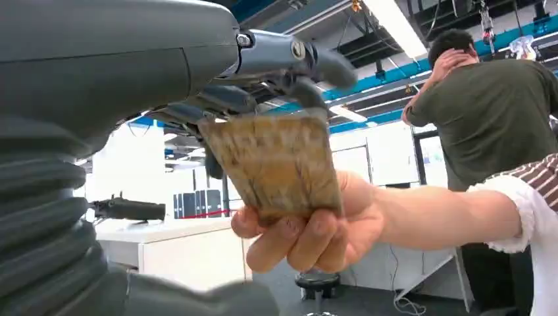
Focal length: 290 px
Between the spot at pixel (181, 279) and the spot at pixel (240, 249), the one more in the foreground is the spot at pixel (181, 279).
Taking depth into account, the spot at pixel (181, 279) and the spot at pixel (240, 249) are 115 mm apart.
